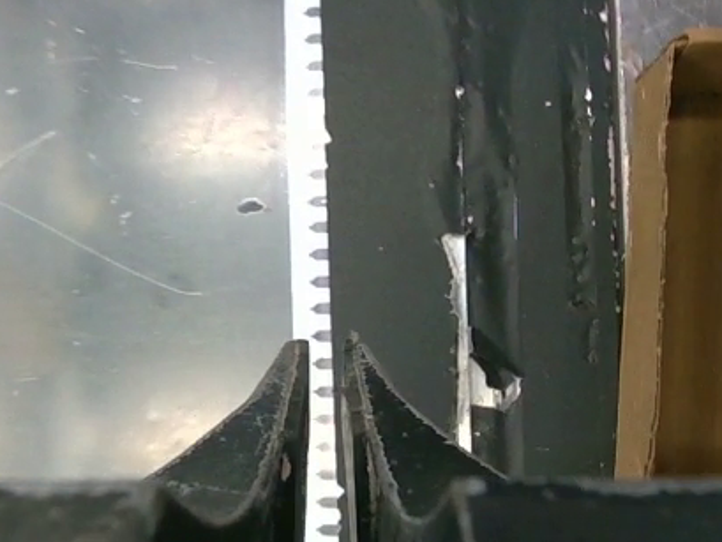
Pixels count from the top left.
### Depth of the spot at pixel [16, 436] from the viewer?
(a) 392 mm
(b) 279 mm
b

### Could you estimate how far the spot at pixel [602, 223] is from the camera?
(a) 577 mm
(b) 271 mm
b

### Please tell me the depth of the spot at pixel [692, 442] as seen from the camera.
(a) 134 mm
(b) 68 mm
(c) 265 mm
c

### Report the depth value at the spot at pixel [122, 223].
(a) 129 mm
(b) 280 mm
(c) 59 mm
b

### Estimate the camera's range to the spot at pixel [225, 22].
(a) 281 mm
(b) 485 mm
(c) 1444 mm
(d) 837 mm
a

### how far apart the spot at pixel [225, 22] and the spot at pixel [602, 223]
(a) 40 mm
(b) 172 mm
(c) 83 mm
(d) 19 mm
b

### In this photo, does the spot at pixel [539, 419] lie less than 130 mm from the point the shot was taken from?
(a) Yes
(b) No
b

